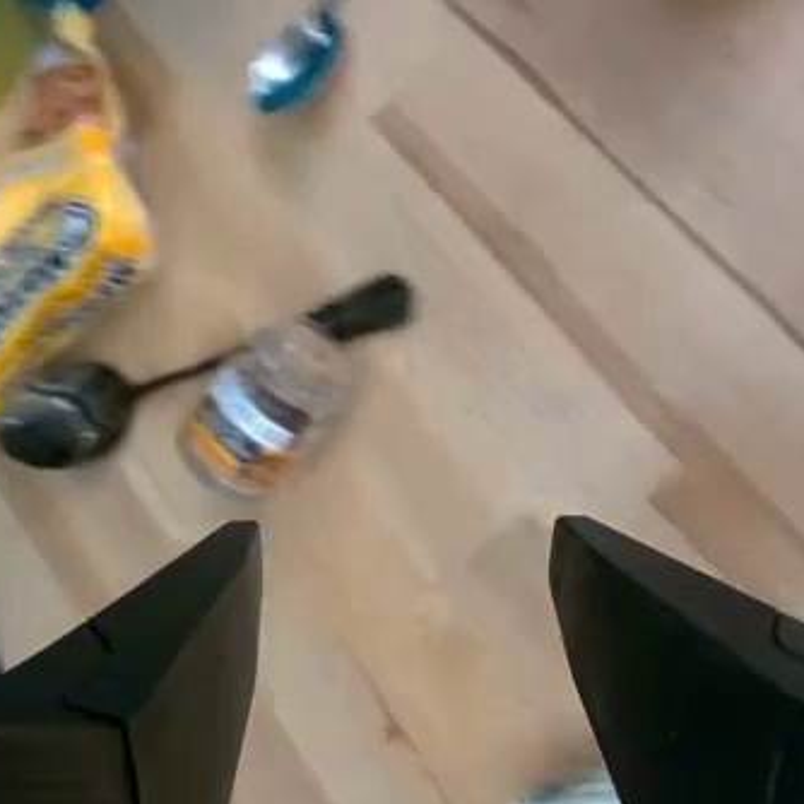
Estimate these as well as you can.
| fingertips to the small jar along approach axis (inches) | 5.7 |
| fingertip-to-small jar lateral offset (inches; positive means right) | -1.4 |
